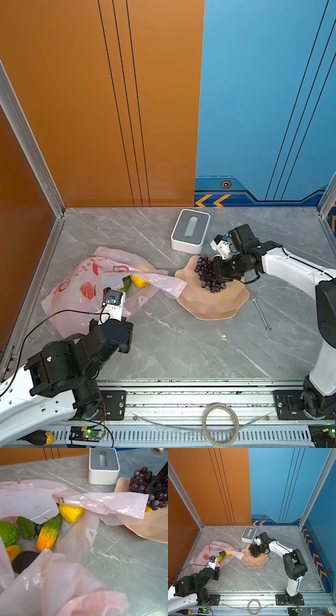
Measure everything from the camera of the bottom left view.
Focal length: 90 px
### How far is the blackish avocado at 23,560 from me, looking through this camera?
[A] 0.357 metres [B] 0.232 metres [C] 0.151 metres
[B] 0.232 metres

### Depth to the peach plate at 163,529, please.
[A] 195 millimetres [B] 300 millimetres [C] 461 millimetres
[B] 300 millimetres

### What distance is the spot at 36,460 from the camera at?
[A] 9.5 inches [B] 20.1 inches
[B] 20.1 inches

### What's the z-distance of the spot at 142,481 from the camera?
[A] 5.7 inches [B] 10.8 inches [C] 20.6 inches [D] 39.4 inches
[B] 10.8 inches

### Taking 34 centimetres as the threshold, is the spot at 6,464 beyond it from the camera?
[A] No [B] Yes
[B] Yes

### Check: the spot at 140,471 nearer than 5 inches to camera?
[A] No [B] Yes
[A] No

